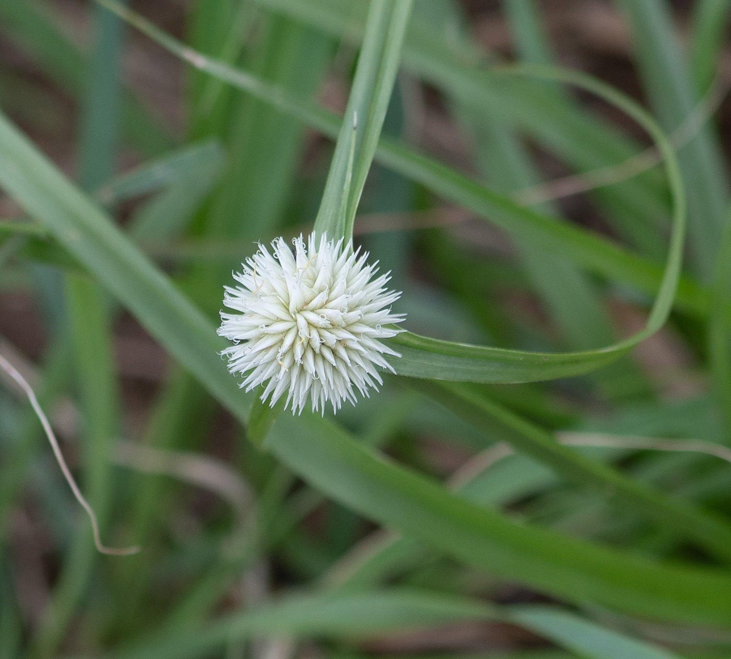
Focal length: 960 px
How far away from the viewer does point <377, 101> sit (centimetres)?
7.0 centimeters.
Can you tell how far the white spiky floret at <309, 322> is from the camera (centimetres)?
6.4 centimeters.
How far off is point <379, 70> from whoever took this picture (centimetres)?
7.3 centimeters.
